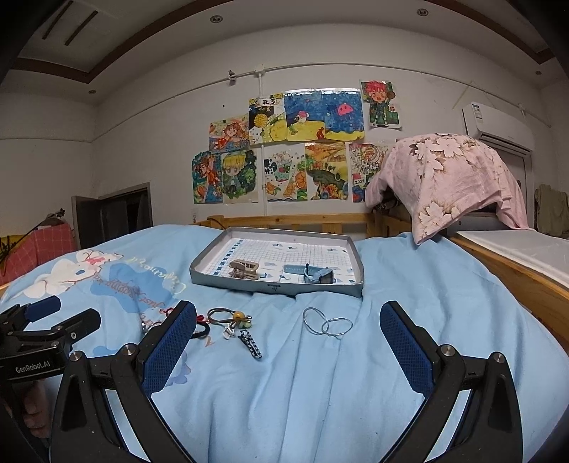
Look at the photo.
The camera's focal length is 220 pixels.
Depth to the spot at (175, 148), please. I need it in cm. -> 143.6 cm from the camera.
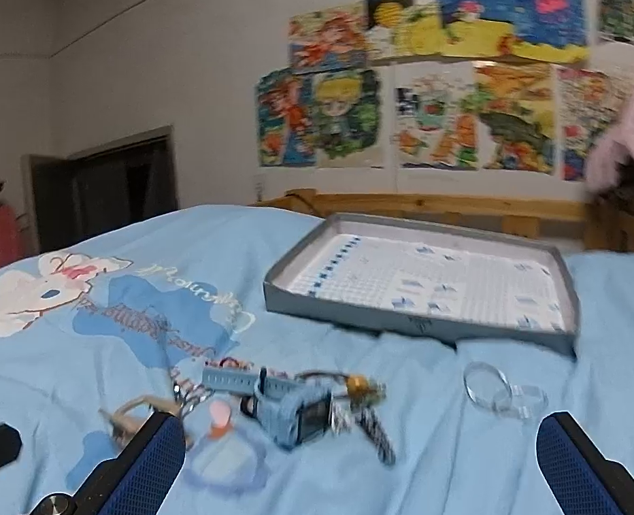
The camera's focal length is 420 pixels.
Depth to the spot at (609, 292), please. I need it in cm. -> 41.9 cm from the camera.
